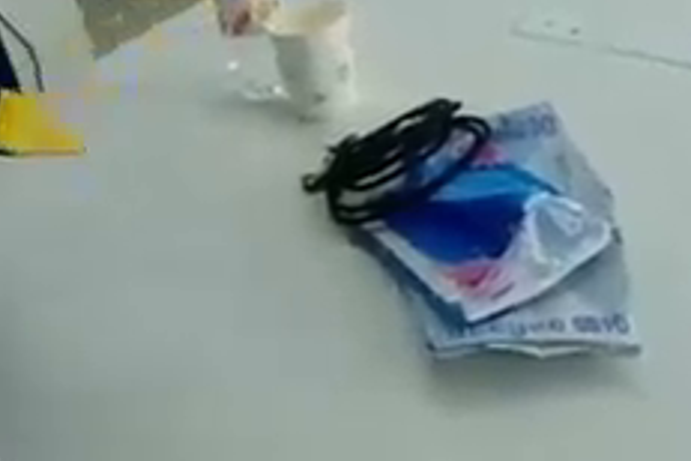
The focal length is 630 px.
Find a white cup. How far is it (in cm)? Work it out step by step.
Pixel: (306, 34)
Opposite edges: (278, 70), (350, 50)
Span in the image = √((350 - 278)² + (70 - 50)²) = 75 px
Physical span ≈ 5.9 cm
Depth = focal length × physical span / span in the image = 630 × 5.9 / 75 = 49.6 cm
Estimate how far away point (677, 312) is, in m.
0.300
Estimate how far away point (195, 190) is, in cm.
46.0
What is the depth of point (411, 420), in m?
0.283
